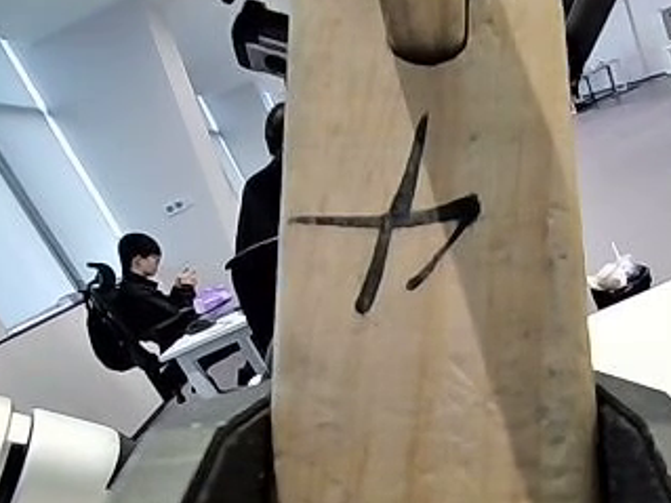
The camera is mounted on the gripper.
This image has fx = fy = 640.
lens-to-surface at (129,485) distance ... 6.8 cm
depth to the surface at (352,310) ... 8.7 cm
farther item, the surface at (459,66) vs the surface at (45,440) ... the surface at (45,440)
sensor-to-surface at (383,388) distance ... 8.2 cm
